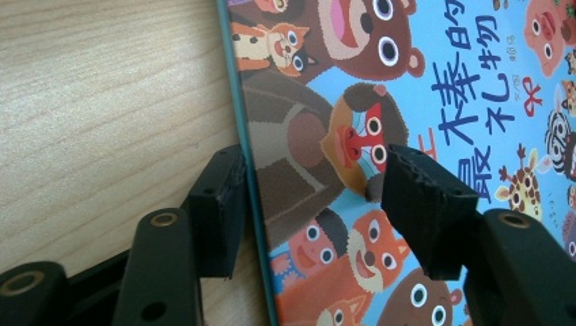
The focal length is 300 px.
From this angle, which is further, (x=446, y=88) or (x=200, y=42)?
(x=446, y=88)

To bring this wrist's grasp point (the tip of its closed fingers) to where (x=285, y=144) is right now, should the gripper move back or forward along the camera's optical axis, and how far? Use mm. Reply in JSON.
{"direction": "back", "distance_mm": 20}

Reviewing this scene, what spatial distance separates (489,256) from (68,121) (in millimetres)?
113

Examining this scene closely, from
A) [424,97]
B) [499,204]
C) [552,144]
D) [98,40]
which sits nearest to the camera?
[98,40]

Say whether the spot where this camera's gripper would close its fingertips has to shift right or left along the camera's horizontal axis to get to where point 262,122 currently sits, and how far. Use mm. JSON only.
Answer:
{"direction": "left", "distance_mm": 18}

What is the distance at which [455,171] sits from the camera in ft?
0.42

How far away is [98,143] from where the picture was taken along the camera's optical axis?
0.09m

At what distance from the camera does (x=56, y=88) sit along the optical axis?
0.278 feet

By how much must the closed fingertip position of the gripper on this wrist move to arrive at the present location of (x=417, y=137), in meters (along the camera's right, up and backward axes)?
(0.041, 0.012, -0.005)

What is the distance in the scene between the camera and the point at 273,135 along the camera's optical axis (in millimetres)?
91

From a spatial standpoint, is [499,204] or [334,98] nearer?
[334,98]

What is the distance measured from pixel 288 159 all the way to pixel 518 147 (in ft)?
0.47

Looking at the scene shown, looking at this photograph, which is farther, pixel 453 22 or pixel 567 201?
pixel 567 201

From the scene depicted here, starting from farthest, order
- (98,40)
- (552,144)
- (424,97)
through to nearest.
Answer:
1. (552,144)
2. (424,97)
3. (98,40)

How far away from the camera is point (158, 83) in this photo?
9.7 cm

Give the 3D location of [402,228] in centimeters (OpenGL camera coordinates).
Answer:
(3.3, -1.9, -8.5)

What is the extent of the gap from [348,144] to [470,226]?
0.146 feet

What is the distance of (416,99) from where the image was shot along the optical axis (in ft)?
0.39

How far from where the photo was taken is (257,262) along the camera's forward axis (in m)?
0.11

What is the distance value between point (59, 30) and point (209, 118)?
5.0 centimetres

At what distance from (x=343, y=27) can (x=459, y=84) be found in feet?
0.23

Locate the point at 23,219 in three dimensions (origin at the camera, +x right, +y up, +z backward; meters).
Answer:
(-0.072, -0.015, -0.080)

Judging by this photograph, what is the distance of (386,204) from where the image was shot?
0.10m

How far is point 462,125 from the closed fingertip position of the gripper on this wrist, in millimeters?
75

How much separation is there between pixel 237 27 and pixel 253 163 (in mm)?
42

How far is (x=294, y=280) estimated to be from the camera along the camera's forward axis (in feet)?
0.30

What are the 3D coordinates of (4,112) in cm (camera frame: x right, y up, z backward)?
(-7.7, 1.4, -7.9)
